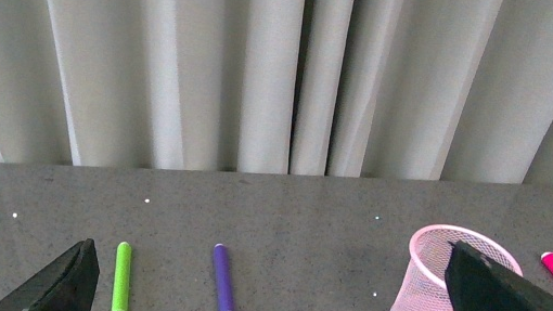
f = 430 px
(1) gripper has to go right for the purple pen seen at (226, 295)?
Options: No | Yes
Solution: No
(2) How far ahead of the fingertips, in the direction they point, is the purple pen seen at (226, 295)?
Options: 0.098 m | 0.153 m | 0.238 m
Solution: 0.238 m
